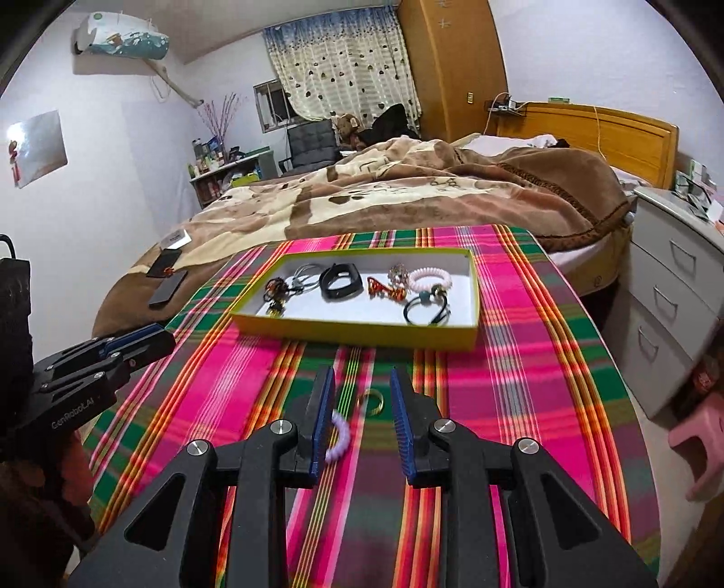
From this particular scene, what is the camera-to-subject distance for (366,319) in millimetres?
311

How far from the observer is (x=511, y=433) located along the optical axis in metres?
0.173

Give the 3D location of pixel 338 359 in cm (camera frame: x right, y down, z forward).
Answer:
(-2.1, 5.5, 27.2)

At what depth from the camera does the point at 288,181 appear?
1.509 m

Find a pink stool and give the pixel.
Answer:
(697, 433)

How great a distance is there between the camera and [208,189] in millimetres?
2238

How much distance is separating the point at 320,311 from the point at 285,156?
103.36 inches

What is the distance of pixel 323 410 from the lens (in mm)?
90

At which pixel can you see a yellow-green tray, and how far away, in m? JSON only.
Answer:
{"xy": [357, 330], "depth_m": 0.268}

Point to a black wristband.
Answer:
[339, 280]

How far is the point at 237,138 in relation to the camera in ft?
7.422

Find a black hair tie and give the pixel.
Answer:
(428,310)

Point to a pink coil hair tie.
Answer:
(430, 278)

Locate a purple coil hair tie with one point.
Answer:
[343,436]

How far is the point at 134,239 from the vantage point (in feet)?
4.623

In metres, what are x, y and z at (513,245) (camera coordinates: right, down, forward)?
(0.248, -0.093, 0.394)

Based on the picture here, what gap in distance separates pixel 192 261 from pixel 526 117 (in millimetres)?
1982

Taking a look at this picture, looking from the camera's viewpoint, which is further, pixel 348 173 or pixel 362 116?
pixel 362 116

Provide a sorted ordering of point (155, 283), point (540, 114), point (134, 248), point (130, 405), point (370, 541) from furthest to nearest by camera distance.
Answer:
point (134, 248) → point (540, 114) → point (155, 283) → point (130, 405) → point (370, 541)

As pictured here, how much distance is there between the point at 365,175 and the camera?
1127mm

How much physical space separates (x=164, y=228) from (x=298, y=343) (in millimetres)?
2155

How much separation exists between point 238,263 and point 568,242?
2.533ft

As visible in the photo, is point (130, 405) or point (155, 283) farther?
point (155, 283)
